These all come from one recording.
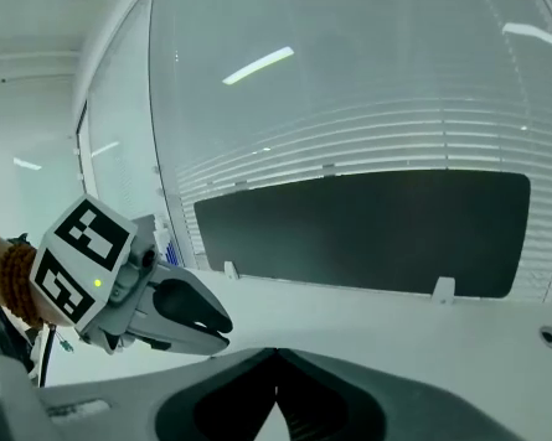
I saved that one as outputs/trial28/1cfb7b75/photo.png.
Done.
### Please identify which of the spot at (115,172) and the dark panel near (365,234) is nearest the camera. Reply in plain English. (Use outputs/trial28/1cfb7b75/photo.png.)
The nearer one is the dark panel near (365,234).

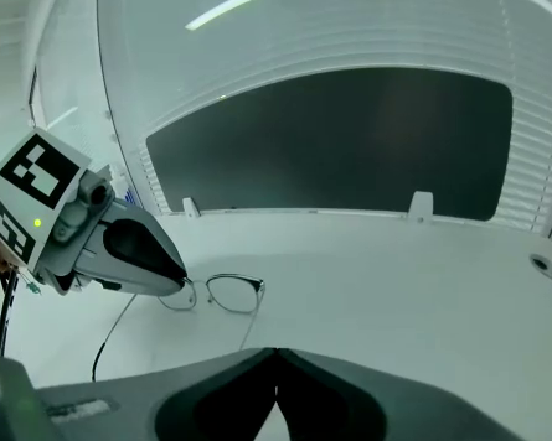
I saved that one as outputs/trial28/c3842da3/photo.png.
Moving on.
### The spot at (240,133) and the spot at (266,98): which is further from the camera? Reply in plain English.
Farther: the spot at (240,133)

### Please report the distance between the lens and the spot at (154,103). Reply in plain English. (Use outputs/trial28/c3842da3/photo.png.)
Approximately 44.6 cm.

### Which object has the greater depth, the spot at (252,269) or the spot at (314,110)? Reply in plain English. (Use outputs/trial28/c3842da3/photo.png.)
My answer is the spot at (314,110).

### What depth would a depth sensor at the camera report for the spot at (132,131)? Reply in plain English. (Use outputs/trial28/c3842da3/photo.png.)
It's about 52.1 cm away.

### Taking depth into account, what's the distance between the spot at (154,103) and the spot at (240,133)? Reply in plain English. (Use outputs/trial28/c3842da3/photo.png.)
Around 32.2 cm.

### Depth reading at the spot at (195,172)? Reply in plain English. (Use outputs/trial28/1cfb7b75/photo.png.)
It's about 58.9 cm away.

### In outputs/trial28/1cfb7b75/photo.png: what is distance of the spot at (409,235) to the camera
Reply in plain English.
It's about 29.9 cm away.

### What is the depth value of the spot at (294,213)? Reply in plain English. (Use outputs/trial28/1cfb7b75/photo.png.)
The depth is 40.6 cm.

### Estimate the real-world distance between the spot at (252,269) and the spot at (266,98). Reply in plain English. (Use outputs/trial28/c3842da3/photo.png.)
About 29.6 cm apart.

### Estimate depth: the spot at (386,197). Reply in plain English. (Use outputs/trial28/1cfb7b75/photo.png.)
Depth: 30.8 cm.

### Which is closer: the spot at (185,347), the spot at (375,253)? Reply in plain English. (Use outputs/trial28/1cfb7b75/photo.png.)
That would be the spot at (185,347).

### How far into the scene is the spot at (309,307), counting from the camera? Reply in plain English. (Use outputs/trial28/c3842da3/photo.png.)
18.0 cm or so.

